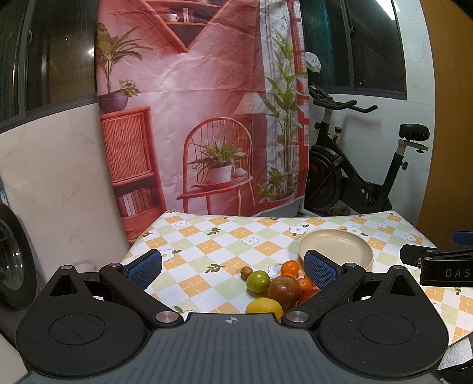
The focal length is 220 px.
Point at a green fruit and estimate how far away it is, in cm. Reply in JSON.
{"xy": [258, 281], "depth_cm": 41.1}
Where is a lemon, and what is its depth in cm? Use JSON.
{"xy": [263, 304], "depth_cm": 33.8}
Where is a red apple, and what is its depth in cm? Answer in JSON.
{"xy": [283, 289], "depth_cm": 36.5}
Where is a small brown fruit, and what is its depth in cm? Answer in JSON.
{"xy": [245, 271], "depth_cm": 46.6}
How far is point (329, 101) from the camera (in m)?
1.21
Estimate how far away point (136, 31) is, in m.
0.67
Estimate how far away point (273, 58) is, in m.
1.09
